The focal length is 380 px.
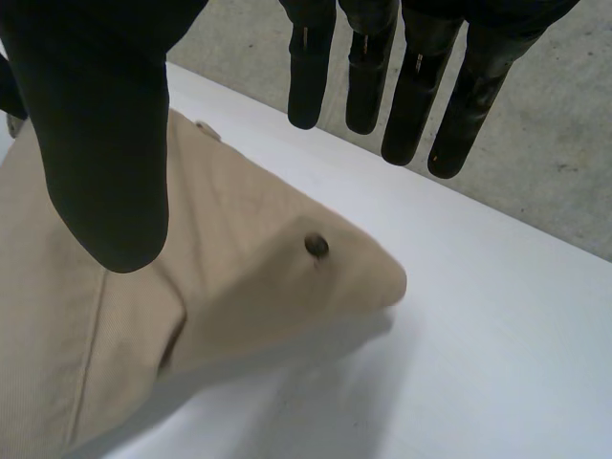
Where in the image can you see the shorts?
[240,277]

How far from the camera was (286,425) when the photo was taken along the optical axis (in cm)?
21.1

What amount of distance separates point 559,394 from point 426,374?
124 millimetres

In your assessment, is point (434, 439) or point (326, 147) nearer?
point (434, 439)

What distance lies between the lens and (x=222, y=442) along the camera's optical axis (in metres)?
0.194

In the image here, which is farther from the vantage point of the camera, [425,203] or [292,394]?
[425,203]

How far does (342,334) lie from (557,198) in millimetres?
527

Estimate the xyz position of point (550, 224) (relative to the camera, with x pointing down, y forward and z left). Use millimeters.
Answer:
(-4, 630, -418)

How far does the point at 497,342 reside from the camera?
1.069 ft

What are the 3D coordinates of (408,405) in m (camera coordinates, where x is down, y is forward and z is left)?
(0.116, 0.242, -0.069)

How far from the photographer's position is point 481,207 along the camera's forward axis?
2.095 feet

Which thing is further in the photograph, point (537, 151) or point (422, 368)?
point (537, 151)

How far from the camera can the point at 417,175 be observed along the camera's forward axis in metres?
0.693

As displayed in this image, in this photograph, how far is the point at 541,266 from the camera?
51.2 centimetres

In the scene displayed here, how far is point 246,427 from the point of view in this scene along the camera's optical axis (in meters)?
0.204

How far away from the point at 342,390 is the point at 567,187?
56.5 cm

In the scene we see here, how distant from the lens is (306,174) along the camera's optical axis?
57.0 centimetres

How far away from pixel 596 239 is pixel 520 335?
38.3 cm
